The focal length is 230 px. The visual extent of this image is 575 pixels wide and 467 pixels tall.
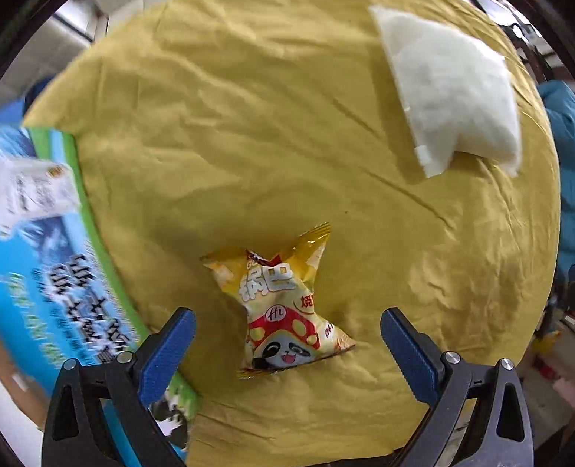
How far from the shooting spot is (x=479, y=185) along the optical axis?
161mm

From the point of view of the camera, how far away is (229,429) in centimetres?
20.2

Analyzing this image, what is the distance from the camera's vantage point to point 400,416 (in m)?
0.205

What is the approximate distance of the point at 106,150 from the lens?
0.169 metres

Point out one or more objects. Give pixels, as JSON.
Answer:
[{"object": "white pouch", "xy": [452, 94]}, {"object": "snack packet", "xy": [285, 309]}, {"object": "blue-and-green milk carton box", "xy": [44, 272]}]
